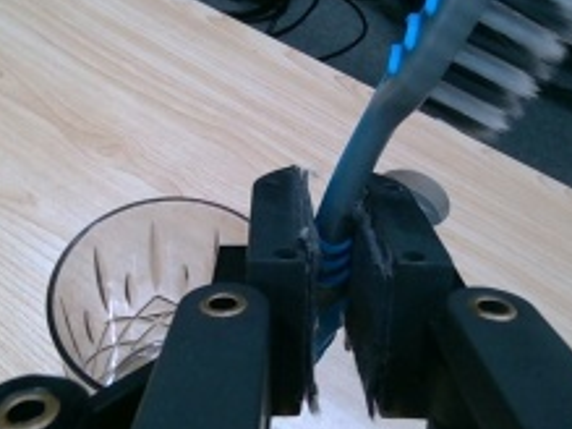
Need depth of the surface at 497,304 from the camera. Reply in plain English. From where the picture was taken, the surface at 497,304 is about 0.074 m away.
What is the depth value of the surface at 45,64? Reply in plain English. The surface at 45,64 has a depth from the camera of 0.398 m.
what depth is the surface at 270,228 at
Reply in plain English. From the viewpoint of this photo, the surface at 270,228 is 0.087 m away.
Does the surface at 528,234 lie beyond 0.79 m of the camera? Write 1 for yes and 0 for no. 0
